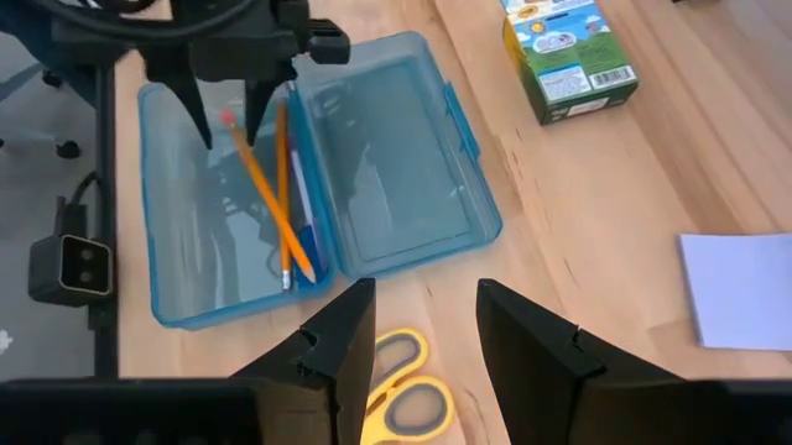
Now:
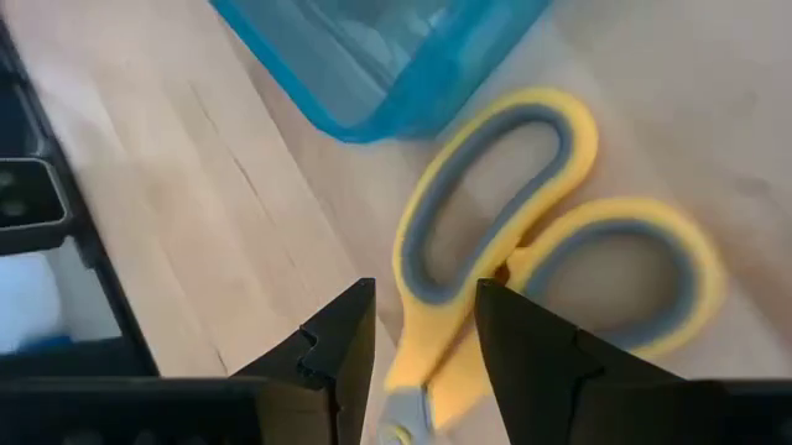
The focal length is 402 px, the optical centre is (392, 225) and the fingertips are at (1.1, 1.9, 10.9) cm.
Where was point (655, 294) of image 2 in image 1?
[434, 416]
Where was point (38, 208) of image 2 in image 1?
[96, 280]
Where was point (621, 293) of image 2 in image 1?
[423, 413]
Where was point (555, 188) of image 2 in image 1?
[411, 366]
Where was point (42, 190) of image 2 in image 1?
[102, 269]
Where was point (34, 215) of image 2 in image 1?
[92, 284]
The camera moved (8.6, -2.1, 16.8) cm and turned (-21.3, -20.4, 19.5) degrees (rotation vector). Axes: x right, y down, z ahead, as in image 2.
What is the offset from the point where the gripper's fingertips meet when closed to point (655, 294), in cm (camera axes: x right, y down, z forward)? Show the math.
In image 1: (434, 416)
Lens distortion: small
With the camera's turn undone = (434, 416) rotated by (21.3, 20.4, -19.5) degrees = (619, 218)
Shift in y = 218 - 294 = -76 px
Pixels from centre = 218 - 225 = -7 px
Depth = (focal length * move down - pixels from centre * move ahead) / shift = (402 * (-2.1) - (-7) * 16.8) / (-76) = (-844.2 - (-117.6)) / (-76) = -726.6 / (-76) = 9.6 cm
Right of the camera = (x - centre x) * depth / focal length = (655 - 392) * 9.6 / 402 = 6.3 cm
Down from the camera = (y - centre y) * depth / focal length = (294 - 225) * 9.6 / 402 = 1.6 cm
From the fingertips = (right, down, depth) - fingertips = (6.3, 1.6, 9.6) - (1.1, 1.9, 10.9) = (5.2, -0.3, -1.3) cm
Would closing now pinch that exact spot? no
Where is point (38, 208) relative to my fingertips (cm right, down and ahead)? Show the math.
In image 1: (96, 280)
Lens distortion: small
With the camera's turn undone = (96, 280) rotated by (21.3, 20.4, -19.5) degrees = (283, 192)
Shift in x = 283 - 38 = 245 px
Pixels from centre = 283 - 392 = -109 px
Depth = (focal length * move right - pixels from centre * move ahead) / shift = (402 * 8.6 - (-109) * 16.8) / 245 = (3457.2 - (-1831.2)) / 245 = 5288.4 / 245 = 21.6 cm
Right of the camera ≈ -19.2 cm
Down from the camera ≈ -0.9 cm
From the fingertips = (right, down, depth) - fingertips = (-19.2, -0.9, 21.6) - (1.1, 1.9, 10.9) = (-20.3, -2.8, 10.7) cm
Would closing now pinch that exact spot? no
